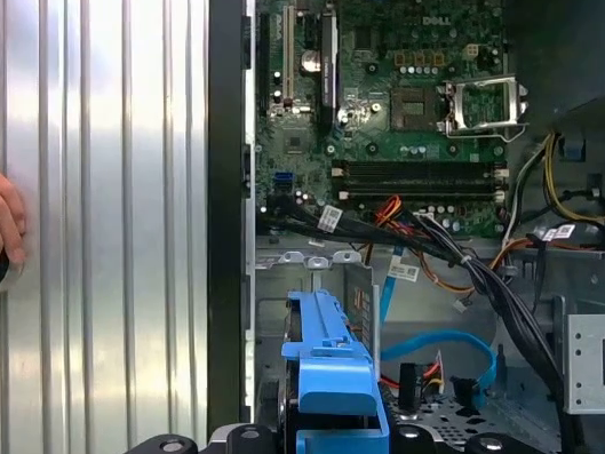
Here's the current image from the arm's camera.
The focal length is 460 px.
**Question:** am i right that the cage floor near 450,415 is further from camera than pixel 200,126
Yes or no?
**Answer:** No.

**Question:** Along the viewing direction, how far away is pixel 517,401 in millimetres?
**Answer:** Around 414mm.

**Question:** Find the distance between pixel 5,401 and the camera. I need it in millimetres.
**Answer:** That's 426mm.

